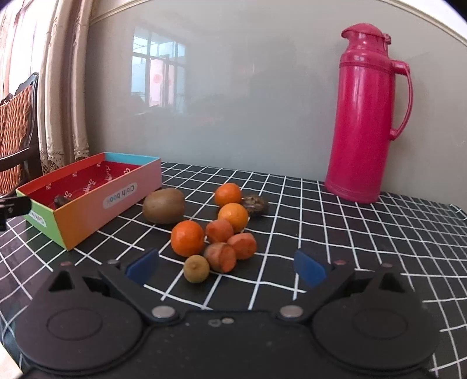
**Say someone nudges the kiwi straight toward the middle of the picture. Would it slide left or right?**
Right.

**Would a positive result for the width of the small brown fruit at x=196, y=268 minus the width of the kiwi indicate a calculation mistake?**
Yes.

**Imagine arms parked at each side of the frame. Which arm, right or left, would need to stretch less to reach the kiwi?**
Left.

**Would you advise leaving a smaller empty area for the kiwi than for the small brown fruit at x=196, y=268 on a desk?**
No.

